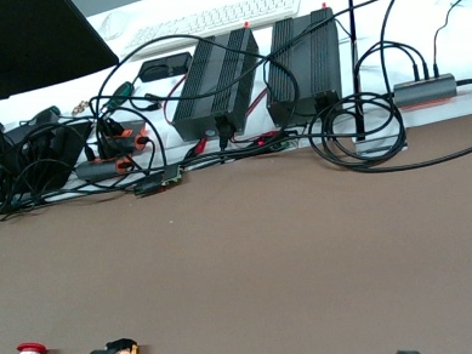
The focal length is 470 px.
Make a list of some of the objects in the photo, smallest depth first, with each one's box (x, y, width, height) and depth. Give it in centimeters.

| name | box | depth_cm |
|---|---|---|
| black power supply | [267, 8, 74, 121] | 79.3 |
| black power supply | [172, 28, 86, 119] | 84.9 |

